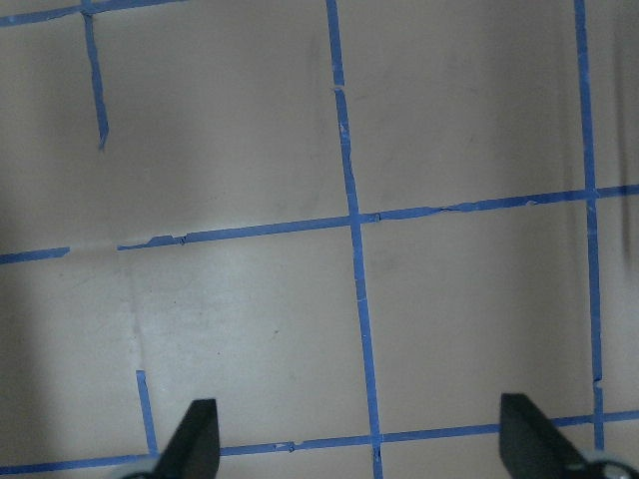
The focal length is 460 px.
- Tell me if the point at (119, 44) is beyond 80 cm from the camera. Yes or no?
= no
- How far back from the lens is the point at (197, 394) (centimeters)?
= 51.0
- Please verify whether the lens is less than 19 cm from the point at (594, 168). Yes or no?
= no
